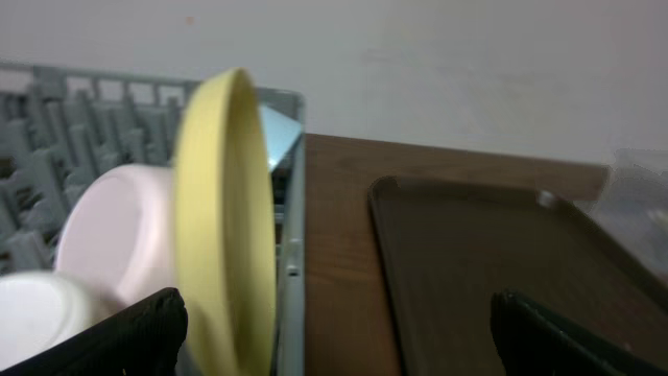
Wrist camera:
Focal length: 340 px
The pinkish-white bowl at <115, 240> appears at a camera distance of 19.5 cm.
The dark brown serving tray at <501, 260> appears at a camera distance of 37.5 cm.
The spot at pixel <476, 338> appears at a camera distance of 28.4 cm.
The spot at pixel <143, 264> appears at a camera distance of 18.0 cm.
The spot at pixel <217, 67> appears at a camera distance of 54.8 cm.
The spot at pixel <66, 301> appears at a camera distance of 13.3 cm.
